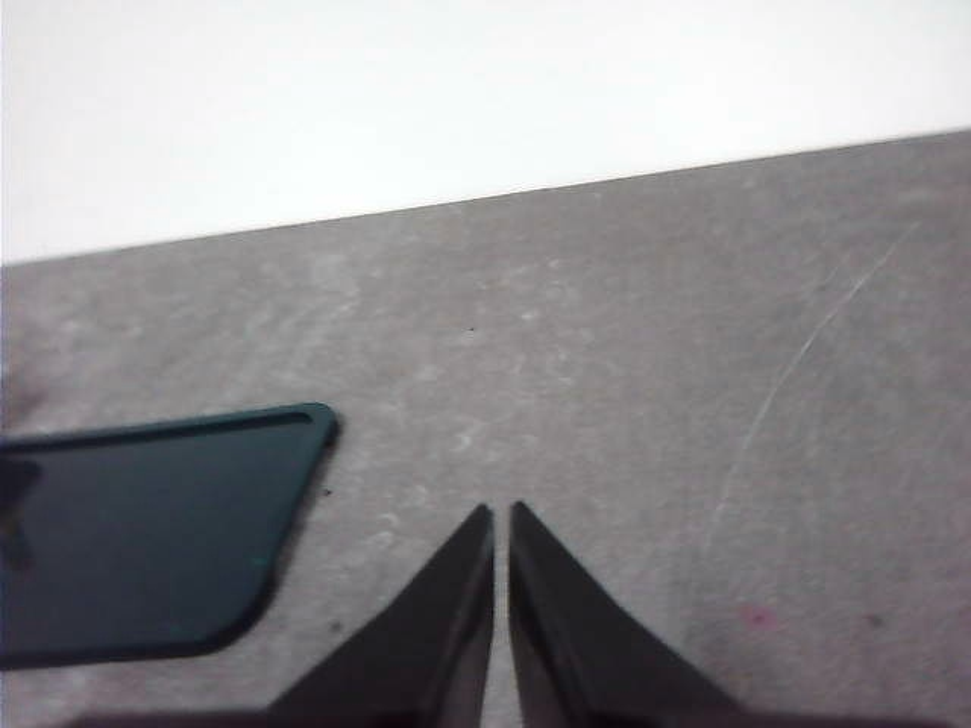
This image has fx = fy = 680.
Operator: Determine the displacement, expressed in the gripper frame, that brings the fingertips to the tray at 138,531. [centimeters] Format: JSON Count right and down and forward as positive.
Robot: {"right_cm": -17.7, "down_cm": 12.8, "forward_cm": 18.1}
